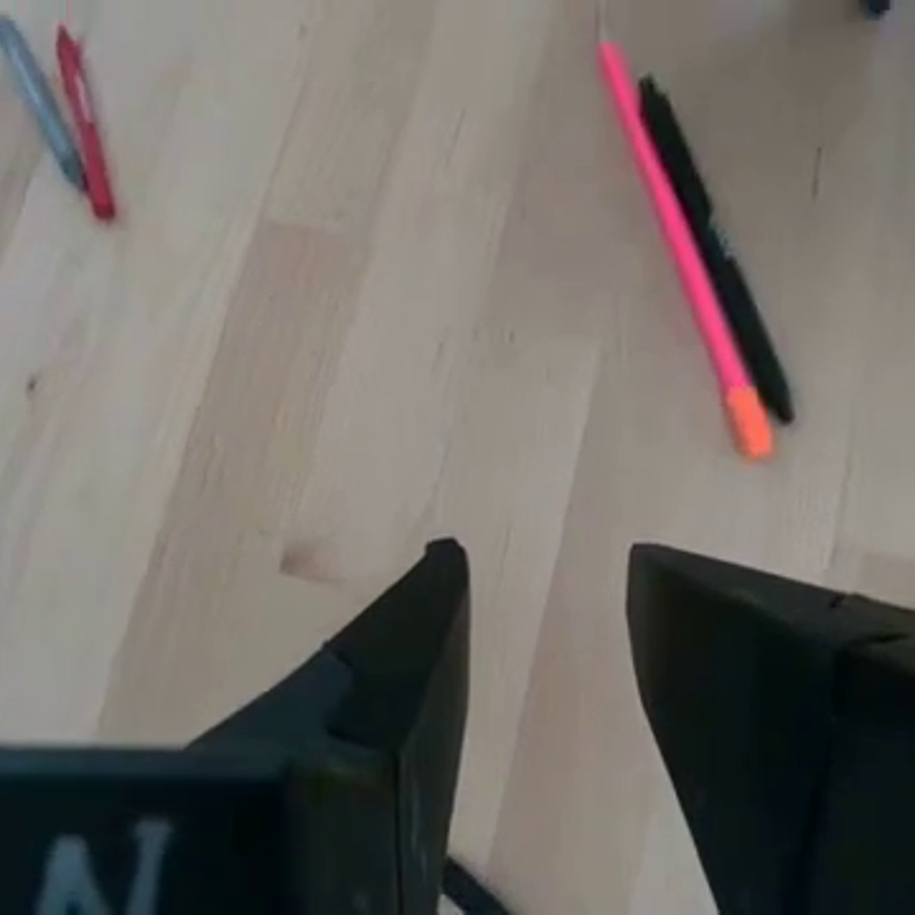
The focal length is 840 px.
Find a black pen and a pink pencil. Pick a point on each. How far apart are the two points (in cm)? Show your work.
Black pen: at (667, 138), depth ≈ 32.2 cm
Pink pencil: at (745, 415), depth ≈ 29.7 cm
Difference in the image plane ≈ 11.0 cm
Depth difference = 32.2 − 29.7 = 2.5 cm
Total distance = √(difference in the image plane² + depth difference²) = √(11.0² + 2.5²) = 11.3 cm
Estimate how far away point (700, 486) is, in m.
0.298
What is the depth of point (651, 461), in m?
0.300
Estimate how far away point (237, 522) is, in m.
0.300
